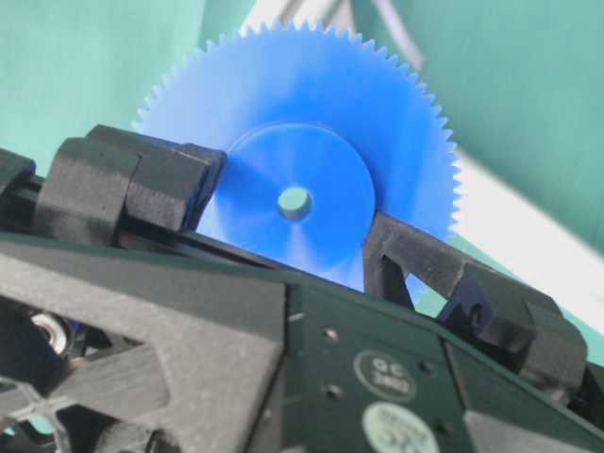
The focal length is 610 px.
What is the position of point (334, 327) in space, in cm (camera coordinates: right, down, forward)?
(0.6, 1.5, 9.7)

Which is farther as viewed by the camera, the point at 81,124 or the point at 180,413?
the point at 81,124

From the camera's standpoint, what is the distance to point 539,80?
0.285 m

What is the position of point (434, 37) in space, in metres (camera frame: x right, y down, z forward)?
(0.063, -0.091, 0.282)

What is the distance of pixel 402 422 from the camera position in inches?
3.28

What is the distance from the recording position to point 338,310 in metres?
0.102

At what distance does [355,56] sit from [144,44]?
13.9 centimetres

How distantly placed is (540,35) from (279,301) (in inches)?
9.28

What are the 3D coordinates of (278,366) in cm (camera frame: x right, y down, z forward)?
(-0.3, 1.9, 9.0)

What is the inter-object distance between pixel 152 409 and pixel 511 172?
0.802 feet

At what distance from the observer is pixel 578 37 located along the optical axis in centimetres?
28.0

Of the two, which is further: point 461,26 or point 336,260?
point 461,26

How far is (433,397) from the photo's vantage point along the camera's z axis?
9.0 centimetres

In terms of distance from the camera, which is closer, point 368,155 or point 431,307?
point 368,155

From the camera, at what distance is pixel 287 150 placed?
17.2 centimetres

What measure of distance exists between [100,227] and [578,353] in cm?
9.9

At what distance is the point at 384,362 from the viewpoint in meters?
0.094

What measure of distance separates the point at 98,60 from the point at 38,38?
2.8cm

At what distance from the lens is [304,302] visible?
100 millimetres

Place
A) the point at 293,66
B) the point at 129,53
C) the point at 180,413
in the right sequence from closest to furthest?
1. the point at 180,413
2. the point at 293,66
3. the point at 129,53

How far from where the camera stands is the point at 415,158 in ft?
0.594

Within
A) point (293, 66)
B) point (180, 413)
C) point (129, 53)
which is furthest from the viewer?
point (129, 53)

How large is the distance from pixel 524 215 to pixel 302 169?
0.537ft
